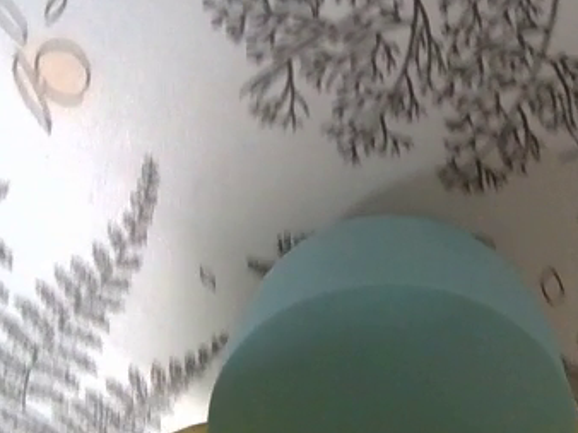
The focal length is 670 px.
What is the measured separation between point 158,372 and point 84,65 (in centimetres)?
4.7

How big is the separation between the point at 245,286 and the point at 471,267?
3.8 cm

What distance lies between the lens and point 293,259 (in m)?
0.077

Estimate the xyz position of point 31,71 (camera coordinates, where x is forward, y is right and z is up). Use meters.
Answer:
(0.090, -0.033, 0.019)

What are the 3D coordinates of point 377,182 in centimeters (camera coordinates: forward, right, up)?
(8.9, 1.2, 0.5)

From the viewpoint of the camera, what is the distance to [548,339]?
0.066m

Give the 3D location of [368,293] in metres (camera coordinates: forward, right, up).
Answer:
(0.063, 0.008, -0.007)

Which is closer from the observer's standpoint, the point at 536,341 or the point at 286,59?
the point at 536,341

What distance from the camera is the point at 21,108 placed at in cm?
9.3

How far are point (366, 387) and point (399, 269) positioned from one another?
1.2cm

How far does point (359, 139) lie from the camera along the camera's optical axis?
0.287 feet

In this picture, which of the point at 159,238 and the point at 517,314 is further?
the point at 159,238

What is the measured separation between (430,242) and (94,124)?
48 mm

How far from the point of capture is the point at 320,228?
0.305 ft

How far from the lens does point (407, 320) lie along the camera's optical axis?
6.3 centimetres

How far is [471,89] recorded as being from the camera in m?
0.083

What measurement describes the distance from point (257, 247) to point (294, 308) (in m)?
0.032

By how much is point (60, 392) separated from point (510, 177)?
0.077 m

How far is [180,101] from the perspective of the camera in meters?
0.089

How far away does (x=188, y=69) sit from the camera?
8.7 cm

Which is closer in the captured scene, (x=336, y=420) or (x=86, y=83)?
(x=336, y=420)
